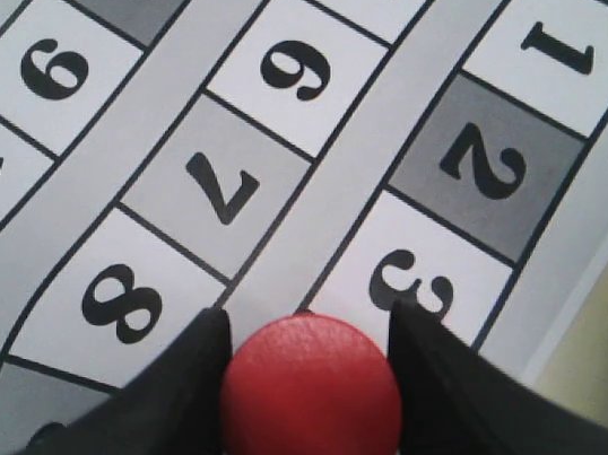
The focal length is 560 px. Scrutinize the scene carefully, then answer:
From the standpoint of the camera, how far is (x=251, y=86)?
0.177m

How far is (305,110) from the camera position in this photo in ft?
0.572

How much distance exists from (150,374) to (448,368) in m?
0.046

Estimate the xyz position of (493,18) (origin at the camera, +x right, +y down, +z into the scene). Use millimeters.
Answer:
(61, -67, 181)

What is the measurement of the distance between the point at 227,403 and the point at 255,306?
0.192ft

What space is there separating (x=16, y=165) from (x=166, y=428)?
0.431 ft

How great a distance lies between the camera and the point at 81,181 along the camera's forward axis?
169mm

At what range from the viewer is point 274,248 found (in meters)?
0.164

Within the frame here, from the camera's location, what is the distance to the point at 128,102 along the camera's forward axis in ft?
0.577

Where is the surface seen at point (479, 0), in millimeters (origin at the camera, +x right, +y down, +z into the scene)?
(57, -74, 183)

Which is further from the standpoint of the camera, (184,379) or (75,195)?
(75,195)

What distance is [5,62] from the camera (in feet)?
0.589

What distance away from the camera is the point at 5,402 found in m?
0.154

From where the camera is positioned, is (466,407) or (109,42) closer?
(466,407)

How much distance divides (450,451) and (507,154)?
4.41 inches

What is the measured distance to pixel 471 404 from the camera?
76 mm

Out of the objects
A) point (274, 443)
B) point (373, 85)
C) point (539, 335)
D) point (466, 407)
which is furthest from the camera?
point (373, 85)

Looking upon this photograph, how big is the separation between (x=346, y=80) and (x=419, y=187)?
0.137 feet

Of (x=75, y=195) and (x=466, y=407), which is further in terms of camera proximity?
(x=75, y=195)

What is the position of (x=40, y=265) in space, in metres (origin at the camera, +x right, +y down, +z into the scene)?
(-0.078, 0.011, 0.163)

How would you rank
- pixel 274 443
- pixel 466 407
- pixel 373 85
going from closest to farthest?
pixel 466 407 → pixel 274 443 → pixel 373 85

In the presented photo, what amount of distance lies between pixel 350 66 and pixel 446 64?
0.099 ft

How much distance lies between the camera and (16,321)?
16.0 centimetres
